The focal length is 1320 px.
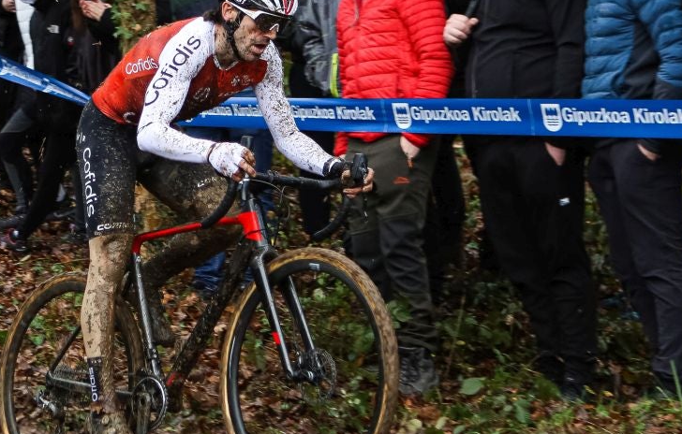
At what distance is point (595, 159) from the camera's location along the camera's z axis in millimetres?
6616

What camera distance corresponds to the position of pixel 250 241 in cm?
532

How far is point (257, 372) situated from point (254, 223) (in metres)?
0.64

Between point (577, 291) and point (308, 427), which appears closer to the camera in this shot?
point (308, 427)

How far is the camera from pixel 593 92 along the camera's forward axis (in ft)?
21.5

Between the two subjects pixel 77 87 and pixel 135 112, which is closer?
pixel 135 112

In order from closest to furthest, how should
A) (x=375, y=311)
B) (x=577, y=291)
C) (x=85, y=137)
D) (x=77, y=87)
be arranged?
(x=375, y=311) → (x=85, y=137) → (x=577, y=291) → (x=77, y=87)

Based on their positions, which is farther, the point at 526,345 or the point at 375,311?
the point at 526,345

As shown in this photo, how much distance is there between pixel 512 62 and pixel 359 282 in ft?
7.56

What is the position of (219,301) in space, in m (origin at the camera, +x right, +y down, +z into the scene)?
(-0.51, 0.35, 5.55)

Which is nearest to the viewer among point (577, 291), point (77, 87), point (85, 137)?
point (85, 137)

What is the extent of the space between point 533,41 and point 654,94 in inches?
28.0

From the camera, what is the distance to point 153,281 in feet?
19.0

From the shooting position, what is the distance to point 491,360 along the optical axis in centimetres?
750

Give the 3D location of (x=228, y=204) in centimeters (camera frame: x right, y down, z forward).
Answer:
(-45, -5, 526)

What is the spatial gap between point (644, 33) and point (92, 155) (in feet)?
9.01

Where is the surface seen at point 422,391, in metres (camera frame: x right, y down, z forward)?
(0.41, 0.90, 6.85)

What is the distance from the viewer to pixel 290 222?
931 cm

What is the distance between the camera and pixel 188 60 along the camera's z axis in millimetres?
5311

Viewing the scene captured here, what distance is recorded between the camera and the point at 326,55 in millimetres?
7622

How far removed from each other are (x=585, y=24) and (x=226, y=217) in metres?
2.25

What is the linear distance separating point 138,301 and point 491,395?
202cm

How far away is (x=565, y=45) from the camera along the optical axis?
6.65 metres
